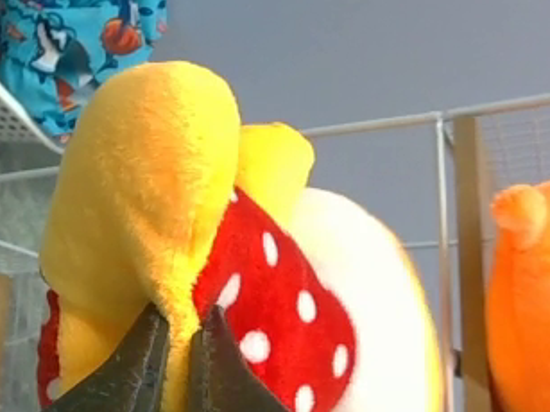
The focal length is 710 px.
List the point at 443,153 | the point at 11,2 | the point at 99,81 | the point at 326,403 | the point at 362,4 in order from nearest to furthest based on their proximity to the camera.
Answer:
the point at 326,403, the point at 443,153, the point at 11,2, the point at 99,81, the point at 362,4

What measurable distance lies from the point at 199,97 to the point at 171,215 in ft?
0.07

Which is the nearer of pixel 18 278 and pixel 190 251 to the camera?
pixel 190 251

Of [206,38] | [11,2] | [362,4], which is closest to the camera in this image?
[11,2]

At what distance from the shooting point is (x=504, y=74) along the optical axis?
1.996ft

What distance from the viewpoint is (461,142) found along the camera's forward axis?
0.27 m

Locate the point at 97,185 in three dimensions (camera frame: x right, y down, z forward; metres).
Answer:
(-0.033, -0.004, 0.129)

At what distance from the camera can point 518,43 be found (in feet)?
1.96

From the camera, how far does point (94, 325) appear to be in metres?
0.14

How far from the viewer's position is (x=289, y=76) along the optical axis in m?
0.68

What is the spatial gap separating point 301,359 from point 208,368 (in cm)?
6.5

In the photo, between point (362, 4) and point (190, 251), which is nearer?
point (190, 251)

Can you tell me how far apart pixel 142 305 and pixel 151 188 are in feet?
0.07

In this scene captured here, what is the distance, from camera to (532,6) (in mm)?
584

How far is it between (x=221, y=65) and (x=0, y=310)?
0.31 metres

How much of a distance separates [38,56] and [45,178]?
18.1 cm

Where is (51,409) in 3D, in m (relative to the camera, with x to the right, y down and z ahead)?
(-0.028, 0.025, 0.085)

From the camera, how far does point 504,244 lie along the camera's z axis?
0.757 feet

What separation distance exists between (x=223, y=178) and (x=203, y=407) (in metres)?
0.06

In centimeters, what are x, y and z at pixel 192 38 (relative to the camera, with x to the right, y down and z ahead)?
(-8.3, -16.5, 69.7)

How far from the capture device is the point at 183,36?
27.54 inches

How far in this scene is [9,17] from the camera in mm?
487

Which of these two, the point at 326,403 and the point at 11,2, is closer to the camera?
the point at 326,403
